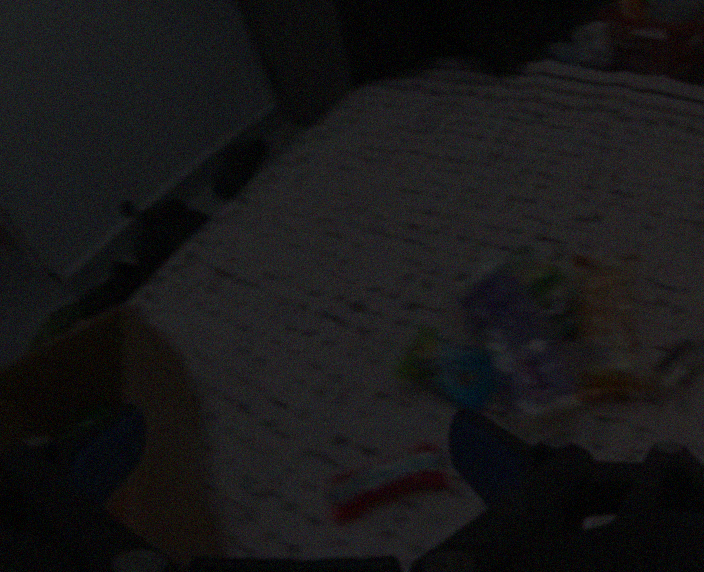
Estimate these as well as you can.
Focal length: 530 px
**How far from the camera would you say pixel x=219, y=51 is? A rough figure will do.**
148 centimeters.

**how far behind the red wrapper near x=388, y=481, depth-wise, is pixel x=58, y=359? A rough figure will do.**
6 centimeters.

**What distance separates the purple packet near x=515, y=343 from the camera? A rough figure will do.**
31 centimeters.

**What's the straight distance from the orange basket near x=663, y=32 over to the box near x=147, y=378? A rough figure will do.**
64 centimeters.

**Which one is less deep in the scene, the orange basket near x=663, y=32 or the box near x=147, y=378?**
The box.

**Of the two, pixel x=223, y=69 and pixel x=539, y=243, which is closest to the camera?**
Pixel x=539, y=243.

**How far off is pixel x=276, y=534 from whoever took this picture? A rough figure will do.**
30 centimeters.

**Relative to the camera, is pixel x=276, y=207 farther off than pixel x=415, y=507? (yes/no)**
Yes.

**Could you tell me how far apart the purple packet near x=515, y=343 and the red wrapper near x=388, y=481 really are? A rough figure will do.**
11 centimeters.

